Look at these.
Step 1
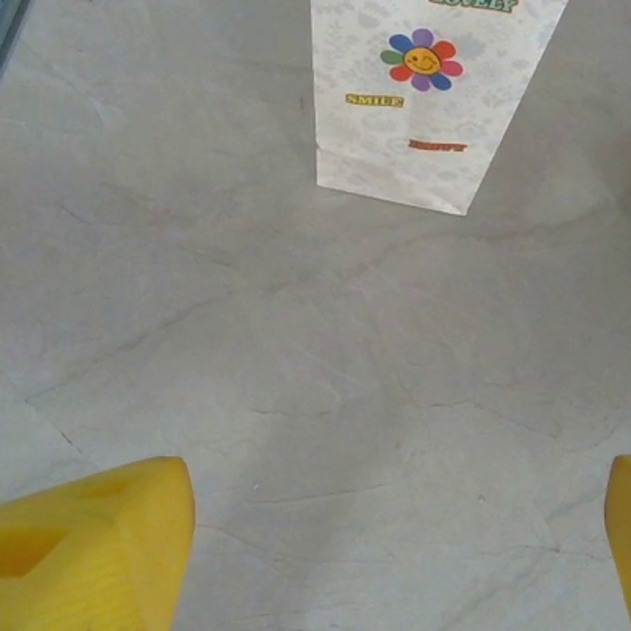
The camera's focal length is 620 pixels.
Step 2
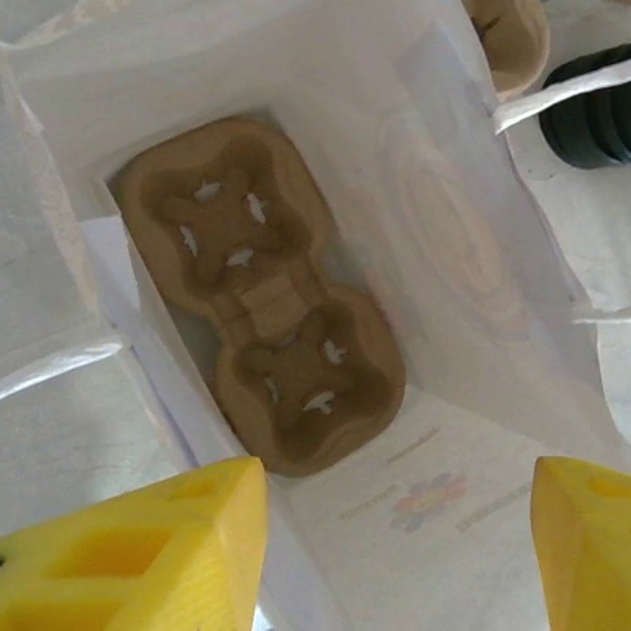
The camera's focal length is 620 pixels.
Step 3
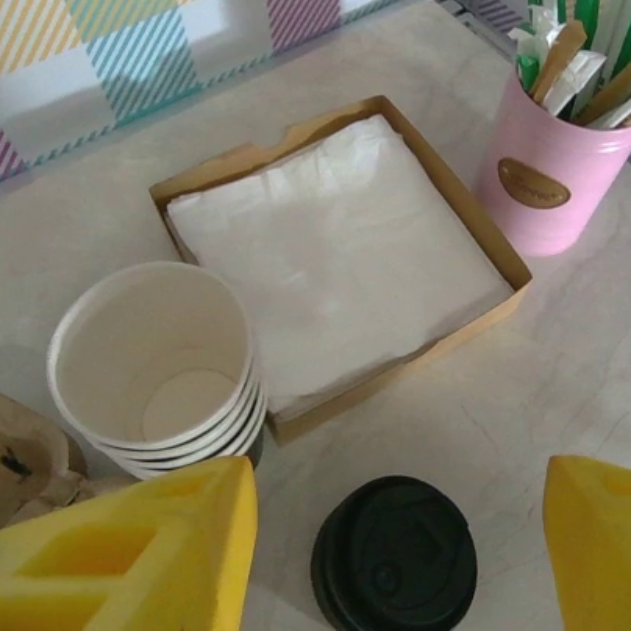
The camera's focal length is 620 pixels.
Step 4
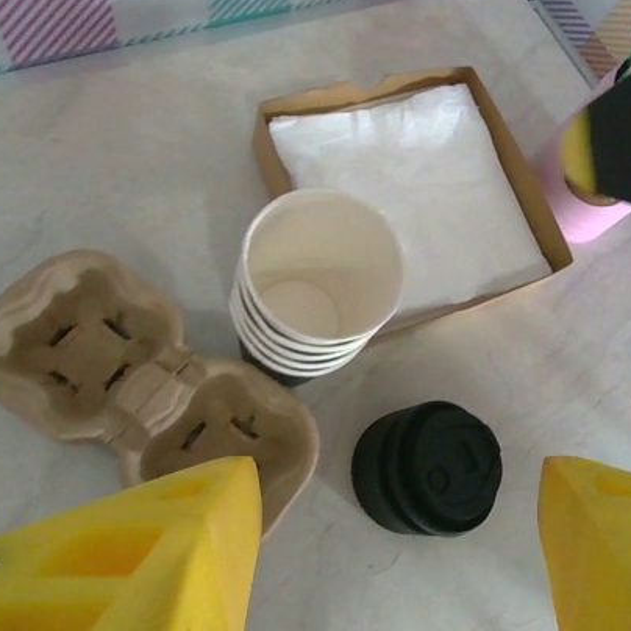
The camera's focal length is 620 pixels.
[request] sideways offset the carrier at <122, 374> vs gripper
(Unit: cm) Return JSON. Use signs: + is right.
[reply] {"right_cm": -18.1}
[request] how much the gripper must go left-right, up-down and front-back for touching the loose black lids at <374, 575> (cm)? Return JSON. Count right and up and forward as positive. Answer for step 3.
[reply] {"right_cm": -1.1, "up_cm": -21.9, "forward_cm": 14.7}
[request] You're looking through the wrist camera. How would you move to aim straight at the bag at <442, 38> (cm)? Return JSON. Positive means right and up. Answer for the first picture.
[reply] {"right_cm": 2.3, "up_cm": 3.9}
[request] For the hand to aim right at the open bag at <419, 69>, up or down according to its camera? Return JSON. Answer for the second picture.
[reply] {"answer": "up"}
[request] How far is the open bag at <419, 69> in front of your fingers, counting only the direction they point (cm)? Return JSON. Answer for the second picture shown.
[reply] {"answer_cm": 14.3}
